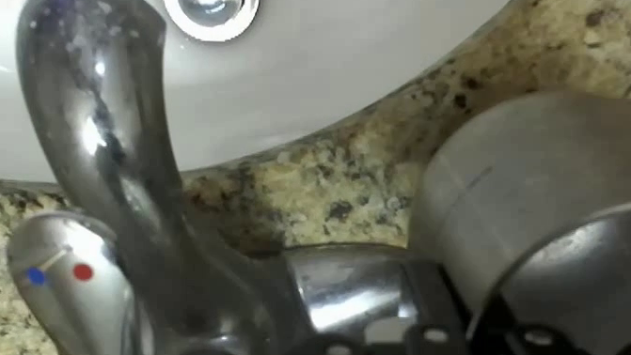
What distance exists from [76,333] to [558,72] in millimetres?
182

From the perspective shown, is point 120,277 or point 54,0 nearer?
point 120,277

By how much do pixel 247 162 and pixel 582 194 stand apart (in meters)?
0.156

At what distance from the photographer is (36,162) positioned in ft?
0.924

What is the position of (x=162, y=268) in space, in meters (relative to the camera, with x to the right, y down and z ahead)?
(-0.045, 0.027, 0.203)

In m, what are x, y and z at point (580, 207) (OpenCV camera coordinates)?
(0.051, 0.006, 0.132)

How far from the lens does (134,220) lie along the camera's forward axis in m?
0.191

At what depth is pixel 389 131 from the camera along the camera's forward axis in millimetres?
256

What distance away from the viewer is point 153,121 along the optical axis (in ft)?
0.614

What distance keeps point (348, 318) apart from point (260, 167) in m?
0.069

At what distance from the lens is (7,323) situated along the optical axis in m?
0.290

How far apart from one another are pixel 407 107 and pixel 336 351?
150mm

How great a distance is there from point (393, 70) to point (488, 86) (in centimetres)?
4.4

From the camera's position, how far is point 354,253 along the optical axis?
27.1cm

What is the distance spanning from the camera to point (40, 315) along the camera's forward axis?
150 millimetres

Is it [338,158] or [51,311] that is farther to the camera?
[338,158]

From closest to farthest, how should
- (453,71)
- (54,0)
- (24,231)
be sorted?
(24,231)
(54,0)
(453,71)

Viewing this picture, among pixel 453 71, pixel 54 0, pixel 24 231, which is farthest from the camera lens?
pixel 453 71

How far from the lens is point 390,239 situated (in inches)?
10.71

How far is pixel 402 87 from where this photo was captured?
26.0 centimetres

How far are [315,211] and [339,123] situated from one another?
35mm

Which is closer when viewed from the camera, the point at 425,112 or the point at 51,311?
the point at 51,311

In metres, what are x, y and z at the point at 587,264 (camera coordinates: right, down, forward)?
(0.080, 0.026, 0.201)
